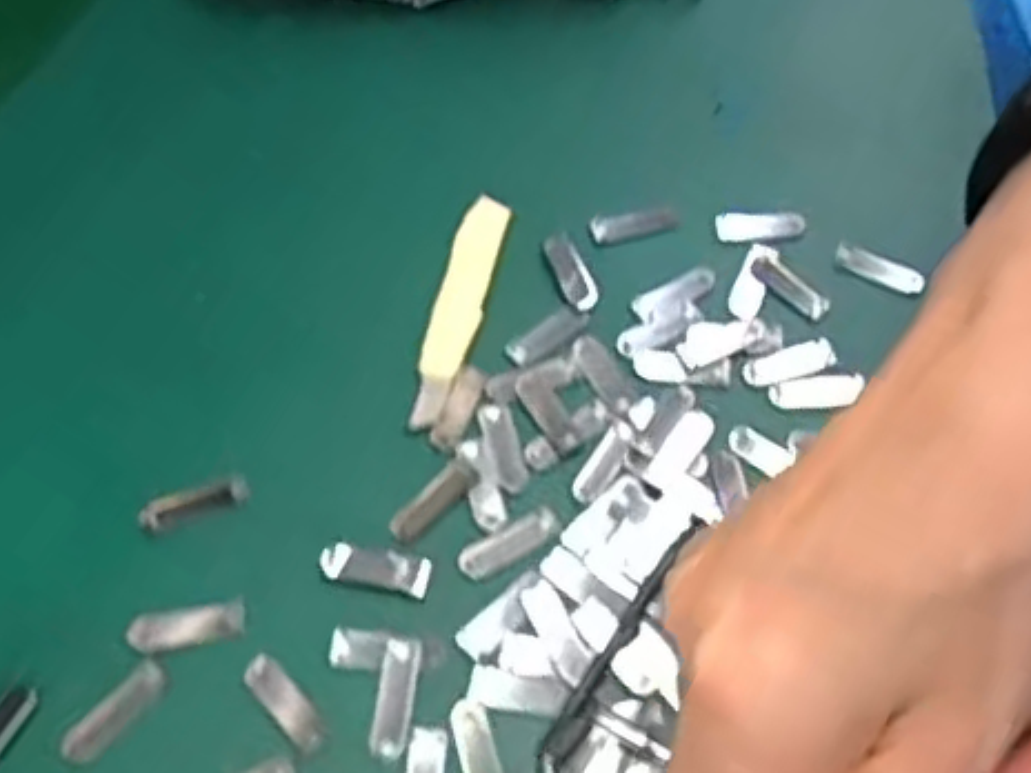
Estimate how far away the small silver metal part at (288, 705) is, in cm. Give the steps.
Opposite edges: (251, 660), (320, 746)
Real size ~ 2.7 cm
Size in the image = sqrt((320 - 251)**2 + (746 - 660)**2) = 110 px
Focal length ~ 1260 px
Depth = focal length * real size / size in the image = 1260 * 2.7 / 110 = 30.9 cm
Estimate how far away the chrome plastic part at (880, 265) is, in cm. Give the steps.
Opposite edges: (835, 252), (923, 289)
Real size ~ 3.0 cm
Size in the image = sqrt((923 - 835)**2 + (289 - 252)**2) = 95 px
Depth = focal length * real size / size in the image = 1260 * 3.0 / 95 = 39.8 cm
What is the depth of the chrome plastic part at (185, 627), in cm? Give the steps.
Opposite edges: (124, 638), (245, 620)
Real size ~ 3.0 cm
Size in the image = sqrt((245 - 124)**2 + (638 - 620)**2) = 122 px
Depth = focal length * real size / size in the image = 1260 * 3.0 / 122 = 31.0 cm
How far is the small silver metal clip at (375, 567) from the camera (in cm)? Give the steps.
Opposite edges: (320, 555), (430, 580)
Real size ~ 3.0 cm
Size in the image = sqrt((430 - 320)**2 + (580 - 555)**2) = 113 px
Depth = focal length * real size / size in the image = 1260 * 3.0 / 113 = 33.5 cm
